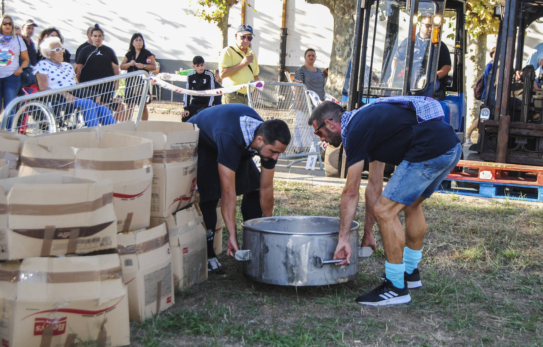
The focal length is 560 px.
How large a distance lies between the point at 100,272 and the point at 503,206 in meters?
5.33

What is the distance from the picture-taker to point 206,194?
4.20 m

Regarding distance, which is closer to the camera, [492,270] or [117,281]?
[117,281]

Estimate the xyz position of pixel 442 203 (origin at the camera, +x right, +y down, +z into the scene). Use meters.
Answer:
(2.00, 0.36, 6.56)

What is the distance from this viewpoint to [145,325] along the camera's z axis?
122 inches

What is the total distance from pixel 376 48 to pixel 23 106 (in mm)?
4959

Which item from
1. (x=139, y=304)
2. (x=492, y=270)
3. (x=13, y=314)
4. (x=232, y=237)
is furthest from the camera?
(x=492, y=270)

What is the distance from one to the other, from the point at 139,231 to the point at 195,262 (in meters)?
0.77

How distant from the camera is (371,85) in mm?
7910

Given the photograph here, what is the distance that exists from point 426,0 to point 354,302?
16.9ft

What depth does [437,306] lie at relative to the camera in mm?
3662

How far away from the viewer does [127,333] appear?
9.34 feet

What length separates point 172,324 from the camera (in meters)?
3.15

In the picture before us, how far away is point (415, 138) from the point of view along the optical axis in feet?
11.5

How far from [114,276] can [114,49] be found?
2036 cm

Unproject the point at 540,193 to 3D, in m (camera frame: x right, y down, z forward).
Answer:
(3.45, 0.26, 7.16)

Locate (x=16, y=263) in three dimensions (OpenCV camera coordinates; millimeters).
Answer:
(-1167, 413, 2553)

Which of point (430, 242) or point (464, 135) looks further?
point (464, 135)

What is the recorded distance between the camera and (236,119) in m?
3.87

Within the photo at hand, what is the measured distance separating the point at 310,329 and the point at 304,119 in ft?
18.5

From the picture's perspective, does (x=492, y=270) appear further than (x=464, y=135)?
No

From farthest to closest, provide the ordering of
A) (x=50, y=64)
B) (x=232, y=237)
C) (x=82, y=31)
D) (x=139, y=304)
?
1. (x=82, y=31)
2. (x=50, y=64)
3. (x=232, y=237)
4. (x=139, y=304)

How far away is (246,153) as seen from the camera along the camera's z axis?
406 cm
